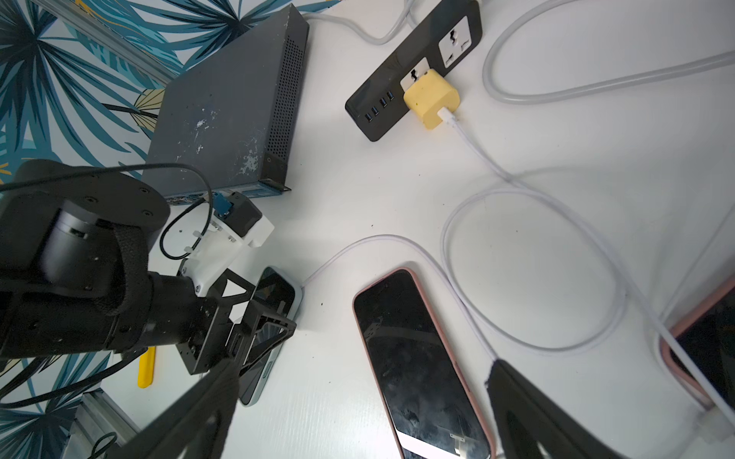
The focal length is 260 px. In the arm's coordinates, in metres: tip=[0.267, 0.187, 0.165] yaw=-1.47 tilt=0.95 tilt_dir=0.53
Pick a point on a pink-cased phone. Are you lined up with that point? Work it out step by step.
Pink-cased phone: at (471, 396)
Going straight down, the gripper lands at: (452, 353)
Gap right in the image: about 0.010 m
Gap up in the image: about -0.027 m
Image right, in the arm's axes = (cos(yaw), sin(yaw)) = (cos(-1.47), sin(-1.47)) = (0.101, -0.995)
Image up, in the arm's axes = (-sin(yaw), cos(yaw)) = (0.995, 0.101)
Move = gap right * image right + gap up * image up = 0.010 * (0.101, -0.995) + (-0.027) * (0.995, 0.101) = (-0.026, -0.013) m
New position = tip + move = (0.267, 0.187) + (-0.026, -0.013) = (0.241, 0.174) m
Length of the move = sqrt((-0.026)^2 + (-0.013)^2) = 0.029 m
Lined up (within 0.02 m)? 0.029 >= 0.02, so no
